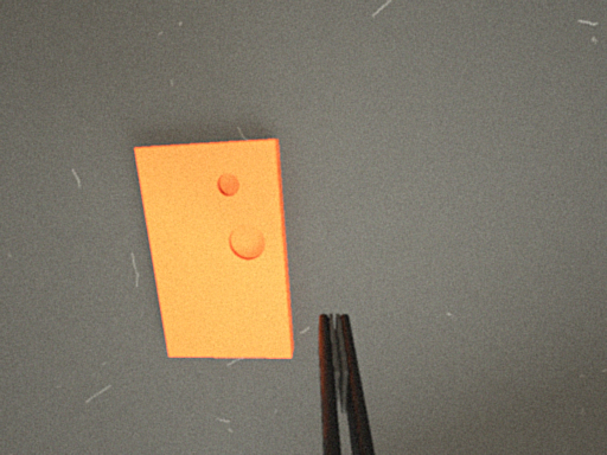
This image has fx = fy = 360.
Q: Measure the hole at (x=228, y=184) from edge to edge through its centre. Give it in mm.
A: 10
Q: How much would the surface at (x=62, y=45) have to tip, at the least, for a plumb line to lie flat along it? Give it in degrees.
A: 90
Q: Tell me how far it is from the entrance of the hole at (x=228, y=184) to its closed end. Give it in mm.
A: 4
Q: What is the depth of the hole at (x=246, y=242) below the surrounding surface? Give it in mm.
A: 3
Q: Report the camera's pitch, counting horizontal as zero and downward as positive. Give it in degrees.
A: 75
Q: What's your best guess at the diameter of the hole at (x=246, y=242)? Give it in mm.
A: 17
